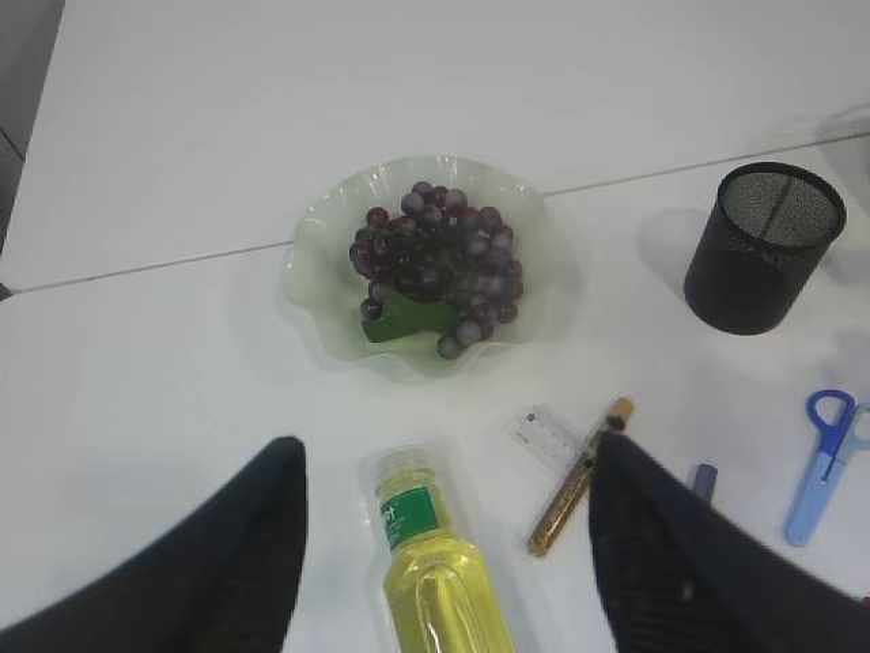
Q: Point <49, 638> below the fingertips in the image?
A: Yes.
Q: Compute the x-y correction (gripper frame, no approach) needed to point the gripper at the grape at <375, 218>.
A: 5.4cm left, then 5.6cm down.
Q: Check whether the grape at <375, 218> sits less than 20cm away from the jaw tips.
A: No.
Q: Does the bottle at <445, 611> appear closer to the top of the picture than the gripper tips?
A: No.
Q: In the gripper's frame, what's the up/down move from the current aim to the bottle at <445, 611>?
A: 22.0cm down.
